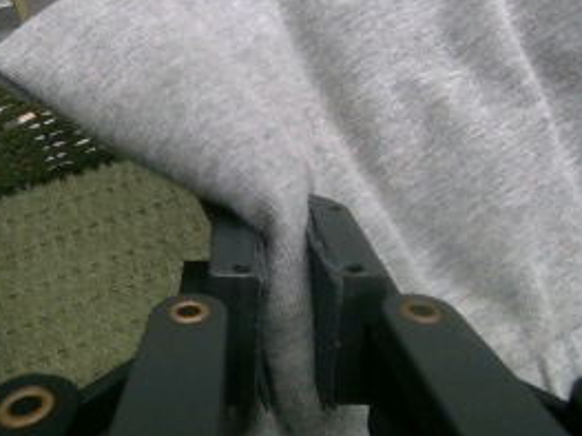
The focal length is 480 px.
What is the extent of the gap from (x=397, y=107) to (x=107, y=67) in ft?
0.221

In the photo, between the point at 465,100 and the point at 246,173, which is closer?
the point at 246,173

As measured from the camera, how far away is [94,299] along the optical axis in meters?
0.311

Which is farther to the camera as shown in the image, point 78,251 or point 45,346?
point 78,251

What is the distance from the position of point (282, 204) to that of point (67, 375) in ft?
0.867

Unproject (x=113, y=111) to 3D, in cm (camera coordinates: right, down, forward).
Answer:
(-3.0, -1.8, 7.8)

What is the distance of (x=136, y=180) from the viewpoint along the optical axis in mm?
364

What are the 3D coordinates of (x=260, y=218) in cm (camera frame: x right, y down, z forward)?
(-0.5, 0.0, 7.9)

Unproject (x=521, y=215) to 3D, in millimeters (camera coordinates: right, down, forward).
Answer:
(61, -1, 137)

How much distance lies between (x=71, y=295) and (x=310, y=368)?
27.4cm

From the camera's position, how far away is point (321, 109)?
110mm

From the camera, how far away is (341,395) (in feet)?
0.245

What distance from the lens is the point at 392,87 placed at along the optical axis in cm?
11.6

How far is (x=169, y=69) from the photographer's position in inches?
3.25

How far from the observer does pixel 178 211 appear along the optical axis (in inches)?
14.03

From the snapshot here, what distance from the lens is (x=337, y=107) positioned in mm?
111

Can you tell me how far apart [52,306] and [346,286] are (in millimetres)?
290

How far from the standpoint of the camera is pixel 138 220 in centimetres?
34.7

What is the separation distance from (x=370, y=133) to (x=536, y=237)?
0.061 meters

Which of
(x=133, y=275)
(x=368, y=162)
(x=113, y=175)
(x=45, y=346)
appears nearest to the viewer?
(x=368, y=162)

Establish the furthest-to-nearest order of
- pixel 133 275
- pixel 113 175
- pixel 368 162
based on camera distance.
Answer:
pixel 113 175
pixel 133 275
pixel 368 162

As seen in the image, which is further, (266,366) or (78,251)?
(78,251)
